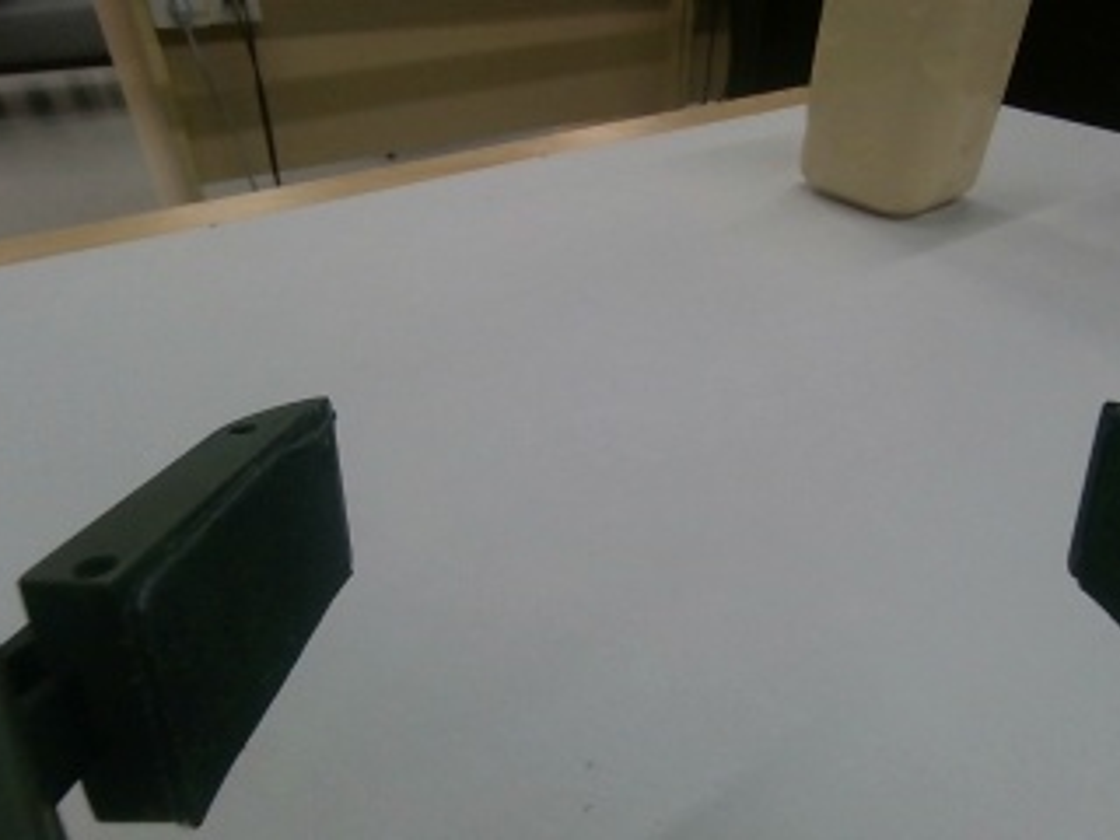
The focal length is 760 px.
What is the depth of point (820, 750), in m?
0.166
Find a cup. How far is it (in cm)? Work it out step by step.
Pixel: (908, 96)
Edge pixels: (809, 93), (997, 112)
Size in the image = √((997 - 809)² + (112 - 93)²) = 189 px
Actual size ≈ 10.0 cm
Depth = focal length × actual size / size in the image = 760 × 10.0 / 189 = 40.2 cm
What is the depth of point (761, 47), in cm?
158.2
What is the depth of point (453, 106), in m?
1.642
